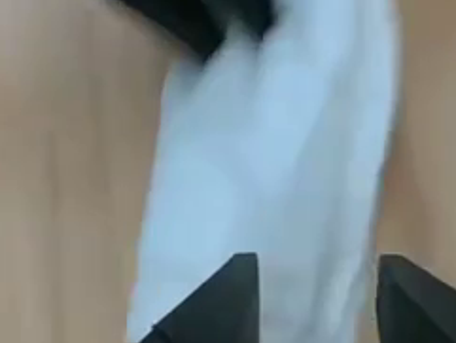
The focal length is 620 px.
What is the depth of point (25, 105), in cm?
23.2
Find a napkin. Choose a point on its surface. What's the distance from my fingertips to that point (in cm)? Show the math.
Where the fingertips would meet: pixel (324, 275), depth ~ 10.9 cm
Napkin: pixel (282, 152), depth ~ 14.8 cm
Ahead = object depth - fingertip depth = 14.8 - 10.9 = 3.9 cm
Right of the fingertips ~ -0.6 cm
Down from the fingertips ~ -2.3 cm
Distance = sqrt(ahead**2 + right**2 + down**2) = sqrt(3.9**2 + (-0.6)**2 + (-2.3)**2) = 4.6 cm
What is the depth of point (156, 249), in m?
0.160
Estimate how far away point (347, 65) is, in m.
0.152
